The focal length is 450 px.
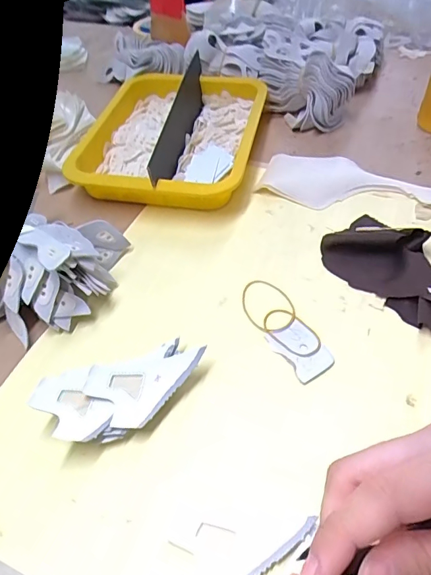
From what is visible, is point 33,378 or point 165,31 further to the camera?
point 165,31

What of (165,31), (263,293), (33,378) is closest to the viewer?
(33,378)

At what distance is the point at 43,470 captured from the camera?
31.7cm

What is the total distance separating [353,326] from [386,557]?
0.231 m

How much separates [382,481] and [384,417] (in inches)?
6.72

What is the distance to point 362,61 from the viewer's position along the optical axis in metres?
0.602

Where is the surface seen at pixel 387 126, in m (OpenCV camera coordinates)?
(0.223, -0.208, 0.579)

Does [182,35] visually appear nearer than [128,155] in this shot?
No

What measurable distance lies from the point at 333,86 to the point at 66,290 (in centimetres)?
39.4

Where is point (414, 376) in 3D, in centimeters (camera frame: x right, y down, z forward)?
(15.1, 6.8, 34.0)

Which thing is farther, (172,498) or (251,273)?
(251,273)

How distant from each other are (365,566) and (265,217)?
35.3cm

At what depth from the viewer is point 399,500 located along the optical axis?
0.160m

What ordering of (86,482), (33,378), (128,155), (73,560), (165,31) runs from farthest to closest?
1. (165,31)
2. (128,155)
3. (33,378)
4. (86,482)
5. (73,560)

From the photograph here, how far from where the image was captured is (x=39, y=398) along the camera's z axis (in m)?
0.323

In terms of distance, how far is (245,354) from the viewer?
1.205 feet

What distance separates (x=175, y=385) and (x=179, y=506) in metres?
0.081

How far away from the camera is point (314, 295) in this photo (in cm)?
40.1

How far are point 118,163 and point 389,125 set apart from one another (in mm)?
348

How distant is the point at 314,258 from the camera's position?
42.8cm

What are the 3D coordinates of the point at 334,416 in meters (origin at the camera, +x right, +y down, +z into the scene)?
(0.087, 0.094, 0.327)

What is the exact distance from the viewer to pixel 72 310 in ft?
1.265

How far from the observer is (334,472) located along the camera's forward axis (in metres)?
0.196
